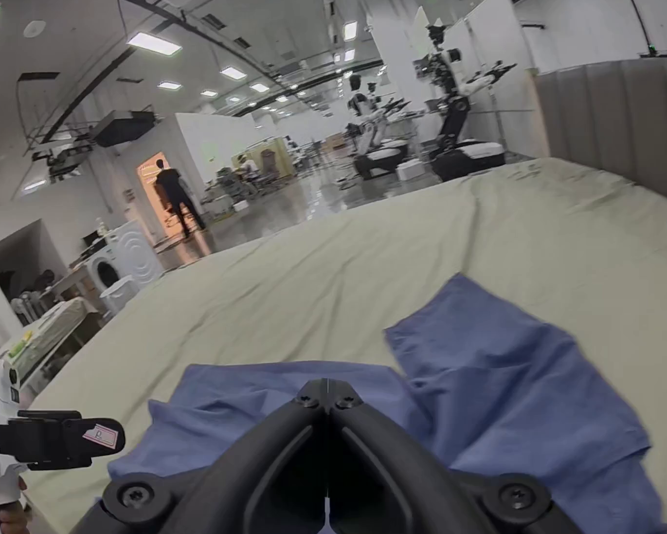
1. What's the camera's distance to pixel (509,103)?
Around 226.0 centimeters.
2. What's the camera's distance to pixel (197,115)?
Around 666.4 centimeters.
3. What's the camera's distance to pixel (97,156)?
Around 532.8 centimeters.
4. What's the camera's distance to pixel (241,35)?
Around 606.1 centimeters.
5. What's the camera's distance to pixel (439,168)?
Around 229.9 centimeters.
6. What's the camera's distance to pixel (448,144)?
Around 225.2 centimeters.
